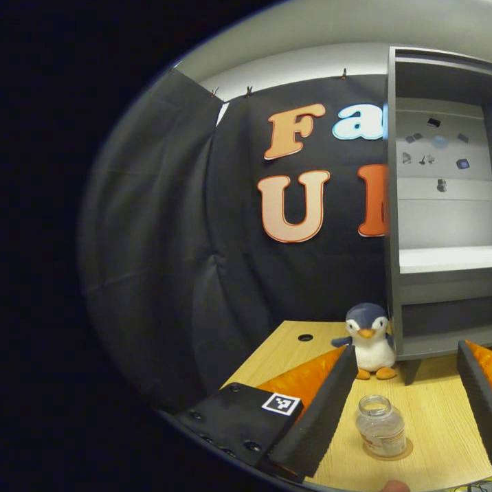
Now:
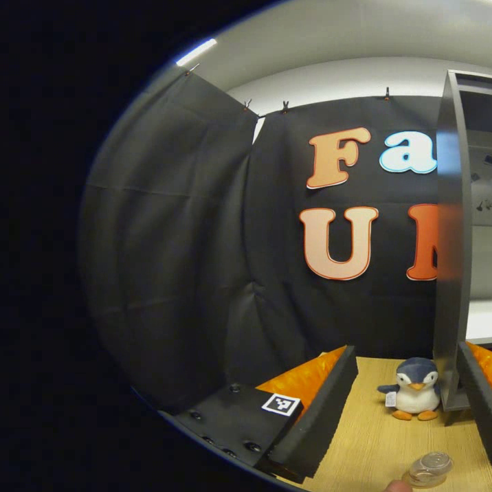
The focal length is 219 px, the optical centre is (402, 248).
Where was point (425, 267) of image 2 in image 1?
[375, 223]
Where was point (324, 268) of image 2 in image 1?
[280, 231]
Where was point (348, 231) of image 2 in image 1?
[301, 194]
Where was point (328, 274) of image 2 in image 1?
[284, 237]
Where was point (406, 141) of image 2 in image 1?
[358, 113]
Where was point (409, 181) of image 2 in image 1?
[359, 146]
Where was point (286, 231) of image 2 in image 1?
[245, 200]
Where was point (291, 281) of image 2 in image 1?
[250, 251]
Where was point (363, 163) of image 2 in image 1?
[317, 133]
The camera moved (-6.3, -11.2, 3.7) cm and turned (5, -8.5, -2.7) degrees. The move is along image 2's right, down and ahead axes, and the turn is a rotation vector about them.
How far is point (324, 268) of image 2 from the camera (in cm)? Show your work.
Same point in image 1: (280, 231)
Lens distortion: too large to triangulate
Depth ≈ 82.8 cm
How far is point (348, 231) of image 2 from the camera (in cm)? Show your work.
Same point in image 1: (301, 194)
Lens distortion: too large to triangulate
Depth ≈ 82.7 cm
